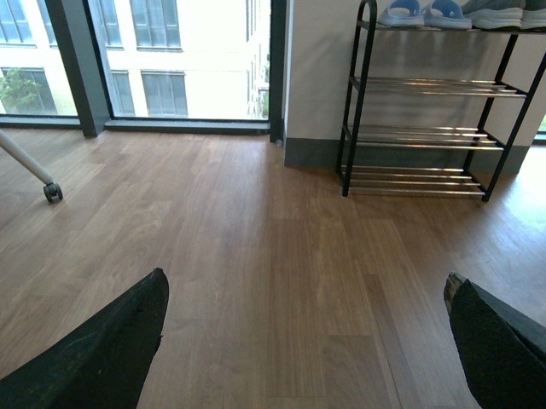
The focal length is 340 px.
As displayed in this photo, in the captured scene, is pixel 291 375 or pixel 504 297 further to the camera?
pixel 504 297

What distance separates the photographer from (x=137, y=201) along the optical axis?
1.097 metres

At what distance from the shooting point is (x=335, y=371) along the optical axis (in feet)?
2.011

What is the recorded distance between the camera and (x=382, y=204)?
3.601 feet

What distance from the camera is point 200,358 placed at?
0.637 metres

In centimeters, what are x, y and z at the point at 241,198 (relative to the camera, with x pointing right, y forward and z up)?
(-10.1, 111.6, 3.4)

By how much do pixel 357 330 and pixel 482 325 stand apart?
65.1 cm

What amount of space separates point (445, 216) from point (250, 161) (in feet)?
2.421

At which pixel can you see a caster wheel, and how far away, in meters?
(52, 193), 1.089 meters

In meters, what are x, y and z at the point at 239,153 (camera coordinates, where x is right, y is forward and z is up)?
(-0.141, 1.440, 0.234)

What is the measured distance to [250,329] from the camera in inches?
27.12

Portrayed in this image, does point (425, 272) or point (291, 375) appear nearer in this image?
point (291, 375)

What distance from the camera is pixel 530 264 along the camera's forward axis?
2.788 ft

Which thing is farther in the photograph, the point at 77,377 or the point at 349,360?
the point at 349,360

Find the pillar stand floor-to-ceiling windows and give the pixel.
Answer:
(179,60)

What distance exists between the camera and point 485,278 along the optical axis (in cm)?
80.8

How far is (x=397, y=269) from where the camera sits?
2.733 ft

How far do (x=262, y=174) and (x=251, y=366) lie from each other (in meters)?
0.775

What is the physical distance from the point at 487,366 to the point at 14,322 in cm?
86.9
